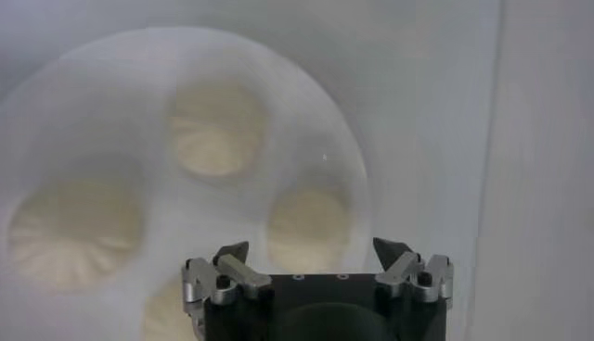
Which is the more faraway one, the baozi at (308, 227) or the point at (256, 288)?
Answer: The baozi at (308, 227) is further away.
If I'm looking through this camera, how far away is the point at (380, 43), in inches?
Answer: About 13.6 in.
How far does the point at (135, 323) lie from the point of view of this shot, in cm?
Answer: Close to 25.2 cm.
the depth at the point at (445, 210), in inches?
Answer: About 15.1 in from the camera.
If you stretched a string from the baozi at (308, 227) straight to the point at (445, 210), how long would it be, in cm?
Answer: About 19.0 cm apart.
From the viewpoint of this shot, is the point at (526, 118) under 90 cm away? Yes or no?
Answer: yes
